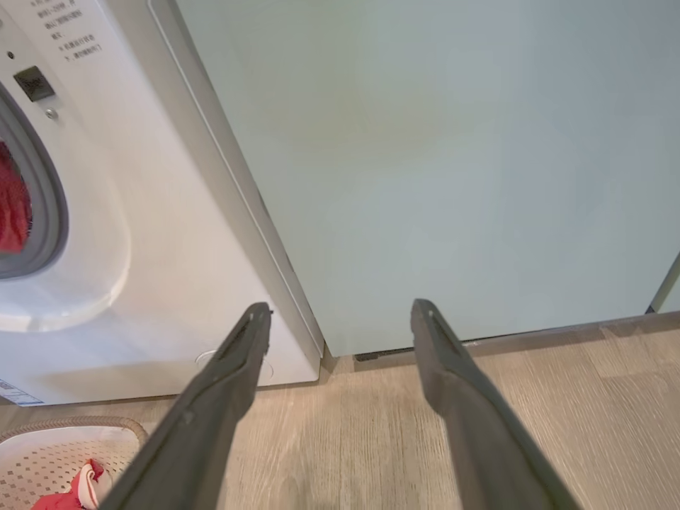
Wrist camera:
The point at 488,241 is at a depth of 34 cm.
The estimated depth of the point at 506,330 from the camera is 45 cm.
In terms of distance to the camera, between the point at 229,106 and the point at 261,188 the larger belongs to the point at 261,188.
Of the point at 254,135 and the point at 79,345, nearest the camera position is the point at 254,135.
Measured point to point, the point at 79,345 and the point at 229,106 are 42 cm apart.
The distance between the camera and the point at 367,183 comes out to 29 cm.
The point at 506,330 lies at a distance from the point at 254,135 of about 39 cm.
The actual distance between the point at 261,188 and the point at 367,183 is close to 9 cm.
